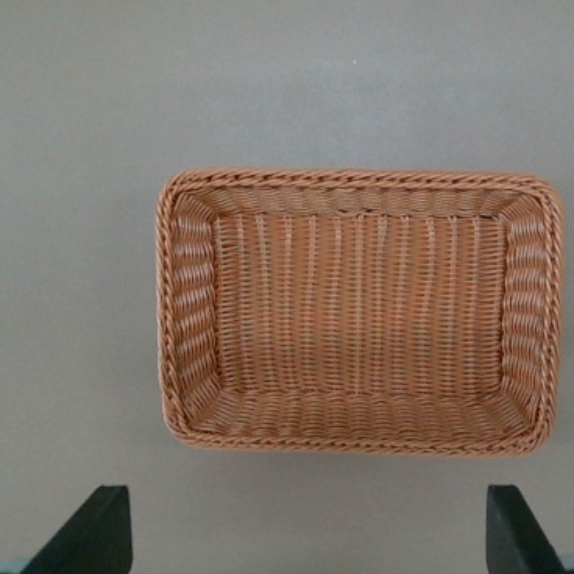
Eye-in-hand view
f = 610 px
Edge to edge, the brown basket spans 13 inches.
